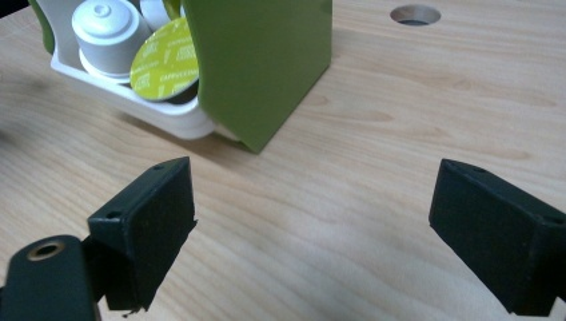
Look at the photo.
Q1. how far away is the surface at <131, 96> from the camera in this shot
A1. 15.0 centimetres

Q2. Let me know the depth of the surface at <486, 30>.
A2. 27.0 centimetres

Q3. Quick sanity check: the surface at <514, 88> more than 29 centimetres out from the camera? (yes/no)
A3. no

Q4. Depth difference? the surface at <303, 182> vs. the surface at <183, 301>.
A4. 3.8 centimetres

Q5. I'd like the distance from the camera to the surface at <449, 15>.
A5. 29.5 centimetres

